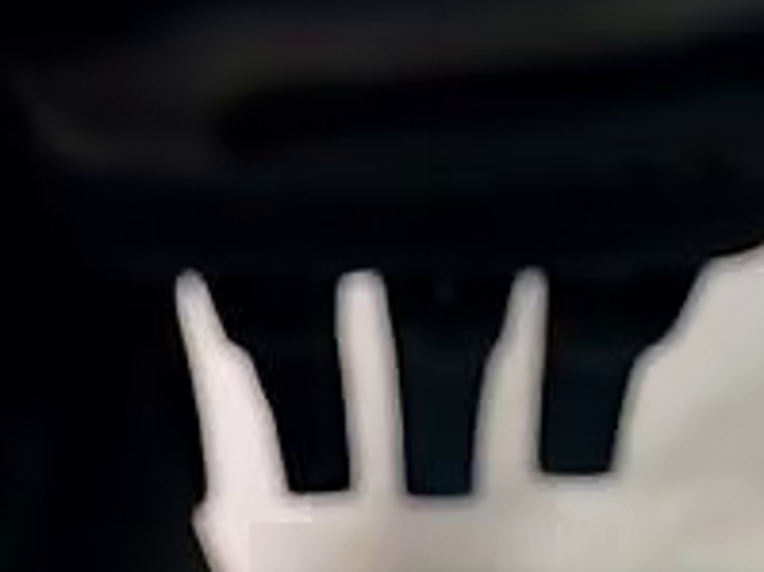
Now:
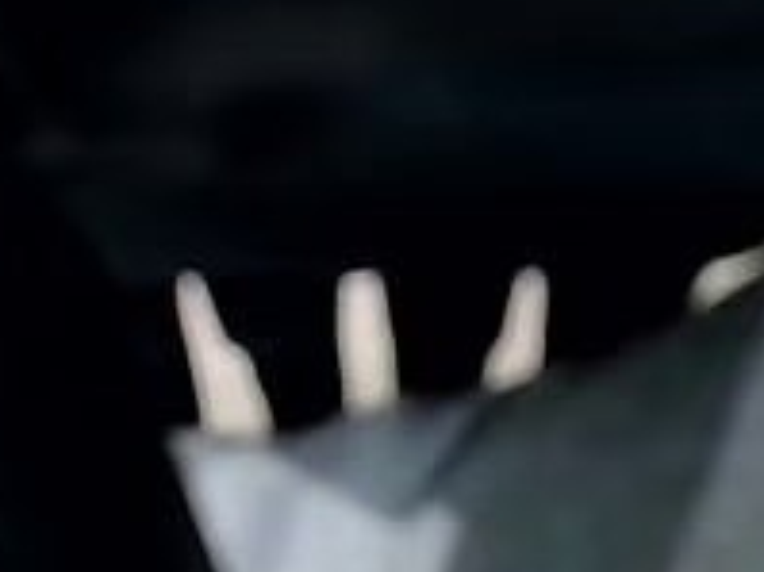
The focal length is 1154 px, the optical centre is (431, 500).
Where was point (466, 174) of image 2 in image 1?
on the gripper
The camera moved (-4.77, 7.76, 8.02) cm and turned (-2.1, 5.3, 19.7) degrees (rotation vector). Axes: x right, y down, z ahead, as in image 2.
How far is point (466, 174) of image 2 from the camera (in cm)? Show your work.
In image 1: it moves with the camera, so can't triangulate
Estimated depth ≈ 6.6 cm
